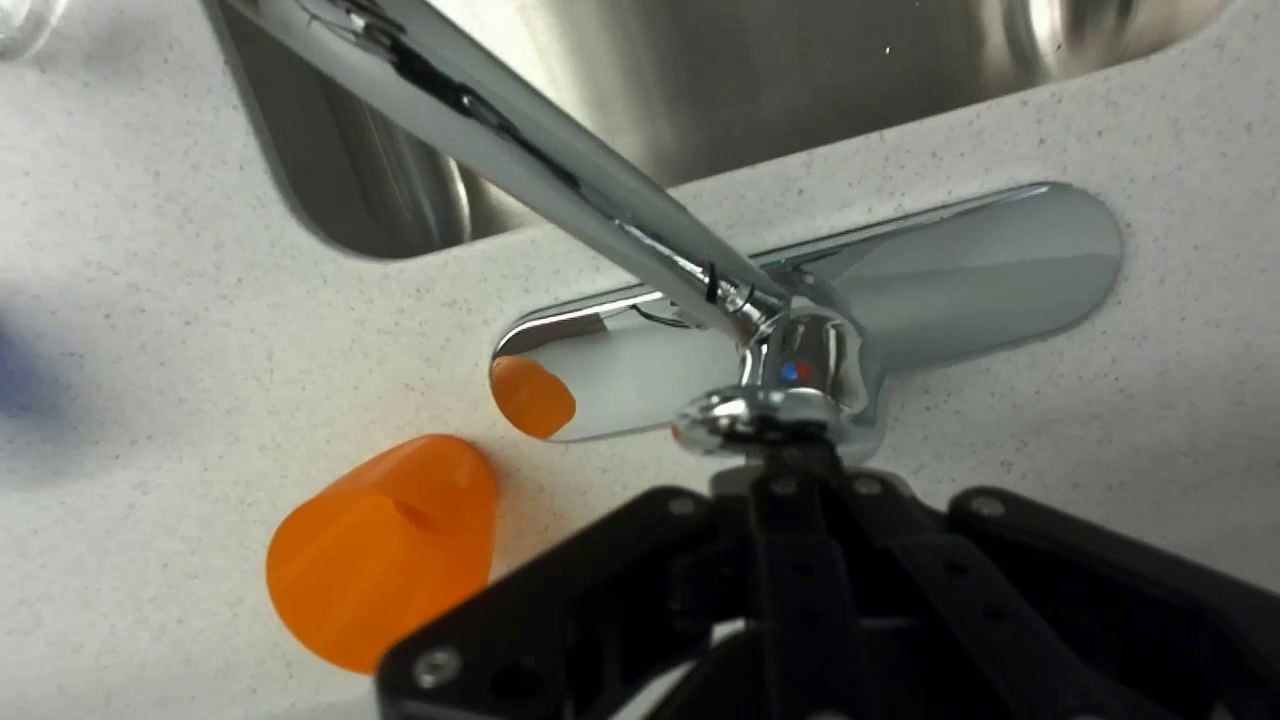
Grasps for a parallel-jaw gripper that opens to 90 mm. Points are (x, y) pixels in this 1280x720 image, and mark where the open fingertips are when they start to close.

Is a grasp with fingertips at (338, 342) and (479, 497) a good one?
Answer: No

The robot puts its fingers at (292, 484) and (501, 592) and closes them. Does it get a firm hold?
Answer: Yes

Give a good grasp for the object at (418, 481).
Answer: [[291, 475], [475, 594]]

